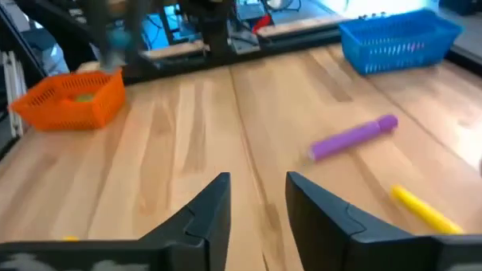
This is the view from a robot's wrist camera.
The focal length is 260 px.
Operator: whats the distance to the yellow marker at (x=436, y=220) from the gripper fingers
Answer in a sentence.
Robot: The gap between the jaw tips and the yellow marker at (x=436, y=220) is about 197 millimetres.
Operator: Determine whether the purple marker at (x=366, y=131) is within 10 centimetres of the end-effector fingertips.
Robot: No
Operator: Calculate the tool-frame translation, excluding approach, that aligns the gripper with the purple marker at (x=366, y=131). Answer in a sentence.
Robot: In the end effector's frame, pointing the fingers straight at the purple marker at (x=366, y=131) calls for a shift of 140 millimetres right and 41 millimetres down.
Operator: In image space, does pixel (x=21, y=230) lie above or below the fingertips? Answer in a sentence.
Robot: Pixel (x=21, y=230) appears below the fingertips in the picture.
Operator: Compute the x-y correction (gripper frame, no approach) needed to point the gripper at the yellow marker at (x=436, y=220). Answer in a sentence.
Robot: To line the gripper up with the yellow marker at (x=436, y=220) in its own frame, it should move 158 millimetres right and 83 millimetres down.
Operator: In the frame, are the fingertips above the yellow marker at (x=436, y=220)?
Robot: Yes.
